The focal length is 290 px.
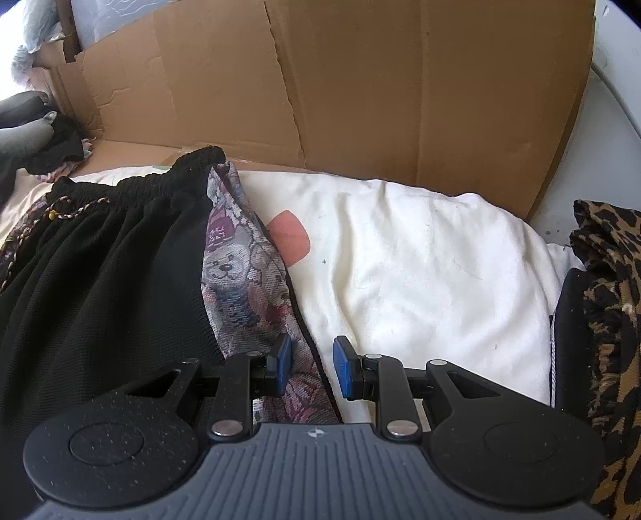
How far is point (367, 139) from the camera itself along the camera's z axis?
0.796 ft

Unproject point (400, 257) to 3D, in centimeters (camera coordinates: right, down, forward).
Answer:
(5.5, -1.0, 19.3)

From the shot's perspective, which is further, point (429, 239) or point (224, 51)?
point (224, 51)

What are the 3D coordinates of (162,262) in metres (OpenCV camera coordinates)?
(-0.112, -0.007, 0.197)

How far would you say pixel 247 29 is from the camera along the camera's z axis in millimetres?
194

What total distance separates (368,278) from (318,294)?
1.33 inches

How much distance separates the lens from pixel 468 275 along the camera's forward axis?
0.172 metres

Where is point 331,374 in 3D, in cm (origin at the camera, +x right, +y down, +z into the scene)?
(0.7, 5.1, 14.4)

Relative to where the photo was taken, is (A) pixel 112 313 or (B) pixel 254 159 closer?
(A) pixel 112 313

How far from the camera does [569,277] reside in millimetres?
154

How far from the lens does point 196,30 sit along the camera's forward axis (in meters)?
0.217

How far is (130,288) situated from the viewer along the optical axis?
18.1 cm

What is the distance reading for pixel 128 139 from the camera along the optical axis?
443 mm

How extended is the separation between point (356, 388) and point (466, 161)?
20.3cm

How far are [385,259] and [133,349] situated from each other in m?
0.174

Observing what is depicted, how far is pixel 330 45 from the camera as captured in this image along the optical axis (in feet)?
0.586

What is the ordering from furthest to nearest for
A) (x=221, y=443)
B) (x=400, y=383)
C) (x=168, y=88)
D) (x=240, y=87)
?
(x=168, y=88) → (x=240, y=87) → (x=400, y=383) → (x=221, y=443)

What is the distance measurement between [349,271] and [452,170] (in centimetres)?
12.8

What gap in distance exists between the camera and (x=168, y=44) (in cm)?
24.6

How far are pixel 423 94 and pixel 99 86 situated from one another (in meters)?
0.565

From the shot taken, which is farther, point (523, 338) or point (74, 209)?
point (74, 209)

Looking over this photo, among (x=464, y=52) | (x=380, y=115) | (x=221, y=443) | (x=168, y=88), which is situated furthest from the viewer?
(x=168, y=88)

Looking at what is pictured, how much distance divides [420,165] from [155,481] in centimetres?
26.6
